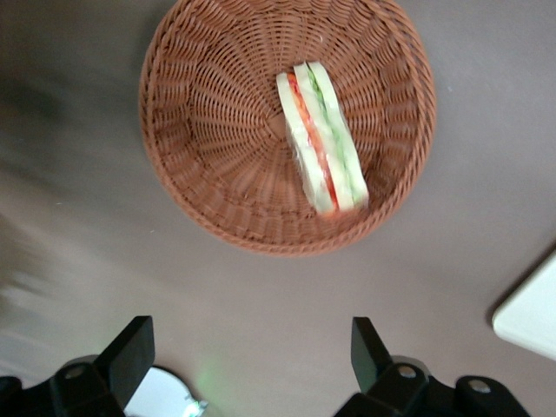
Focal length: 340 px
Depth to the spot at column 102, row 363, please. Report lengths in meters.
Roughly 0.113 meters.
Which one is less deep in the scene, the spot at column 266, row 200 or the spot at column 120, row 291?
The spot at column 266, row 200.
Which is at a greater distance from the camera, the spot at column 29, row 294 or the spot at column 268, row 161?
The spot at column 29, row 294.
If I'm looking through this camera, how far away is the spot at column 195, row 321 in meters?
Roughly 0.546 meters.
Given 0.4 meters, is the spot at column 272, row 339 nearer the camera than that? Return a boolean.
False
